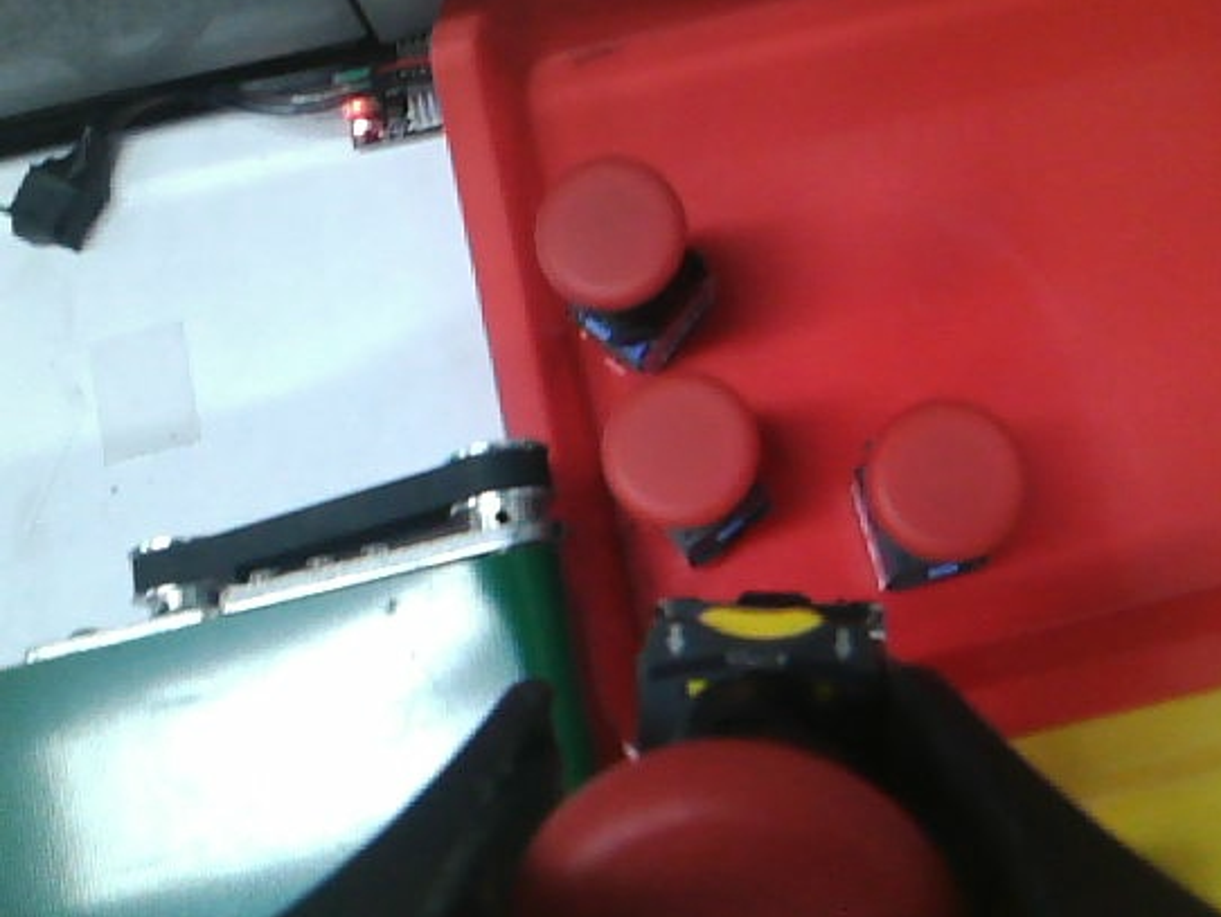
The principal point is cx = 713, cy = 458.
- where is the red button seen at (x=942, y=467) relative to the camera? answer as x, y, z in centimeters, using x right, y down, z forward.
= (5.4, 0.2, 26.0)
